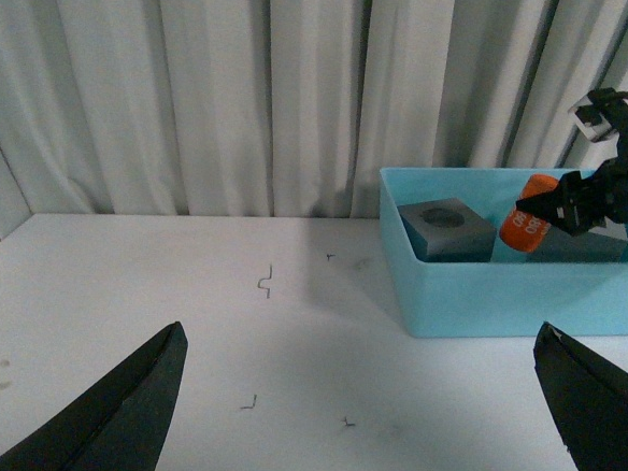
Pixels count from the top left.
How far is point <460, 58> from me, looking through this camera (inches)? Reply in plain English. The distance between the lens and point <460, 58> is 22.2 inches.
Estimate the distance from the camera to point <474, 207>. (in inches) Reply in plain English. By my estimate, point <474, 207> is 24.7 inches from the camera.
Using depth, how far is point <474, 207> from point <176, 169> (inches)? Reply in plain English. The distance of point <474, 207> from point <176, 169> is about 17.5 inches.
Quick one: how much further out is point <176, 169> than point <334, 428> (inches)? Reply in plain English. The offset in depth of point <176, 169> relative to point <334, 428> is 10.8 inches.
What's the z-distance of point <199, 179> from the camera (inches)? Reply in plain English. By my estimate, point <199, 179> is 25.2 inches from the camera.
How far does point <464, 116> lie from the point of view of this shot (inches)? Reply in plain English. By my estimate, point <464, 116> is 23.9 inches from the camera.
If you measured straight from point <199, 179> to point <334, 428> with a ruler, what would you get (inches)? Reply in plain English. From point <199, 179> to point <334, 428> it is 16.3 inches.
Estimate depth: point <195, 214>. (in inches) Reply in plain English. Point <195, 214> sits 26.7 inches from the camera.
